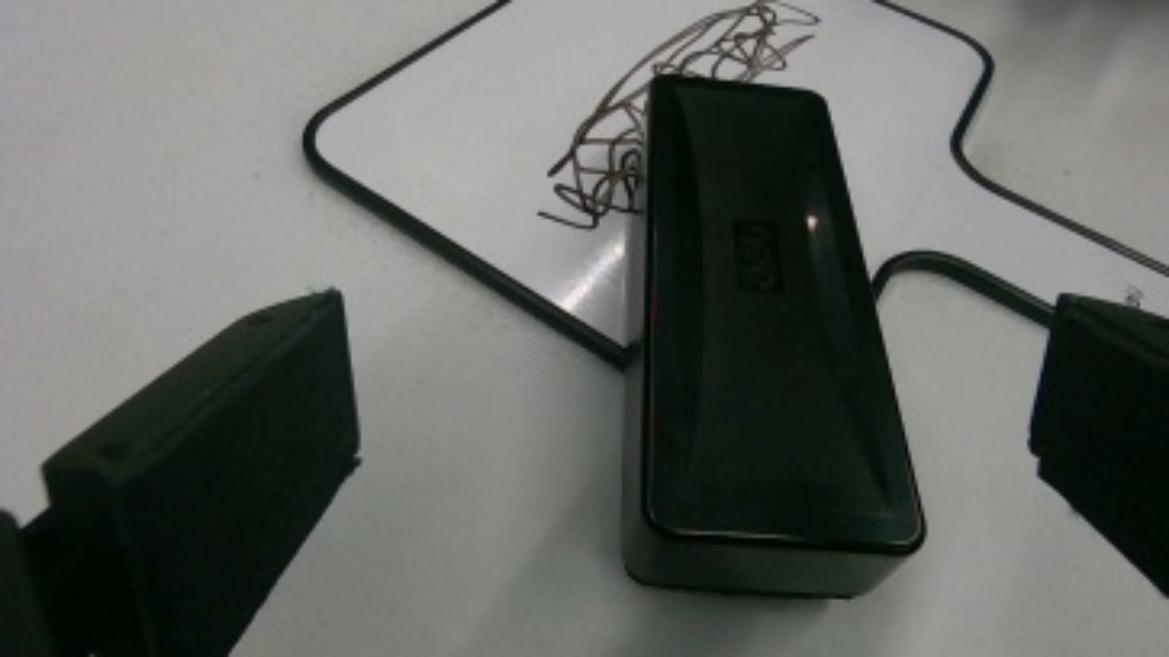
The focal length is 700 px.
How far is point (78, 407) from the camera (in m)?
0.148
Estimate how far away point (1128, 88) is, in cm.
27.4
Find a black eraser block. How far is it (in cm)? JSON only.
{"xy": [771, 504], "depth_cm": 12.1}
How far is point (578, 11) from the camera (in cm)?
25.6
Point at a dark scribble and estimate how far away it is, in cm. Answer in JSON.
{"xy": [732, 46], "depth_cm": 25.2}
